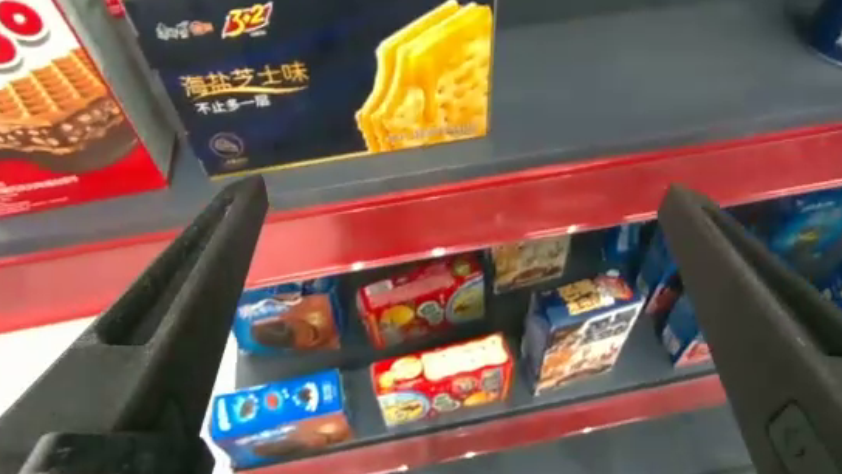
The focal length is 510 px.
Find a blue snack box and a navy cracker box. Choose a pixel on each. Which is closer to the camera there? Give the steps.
Blue snack box: pixel (276, 420), depth ≈ 49.7 cm
Navy cracker box: pixel (314, 42), depth ≈ 22.6 cm
Depths: 22.6 < 49.7
Answer: navy cracker box
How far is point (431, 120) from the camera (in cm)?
26.9
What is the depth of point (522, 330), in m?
0.632
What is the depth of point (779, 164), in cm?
29.1
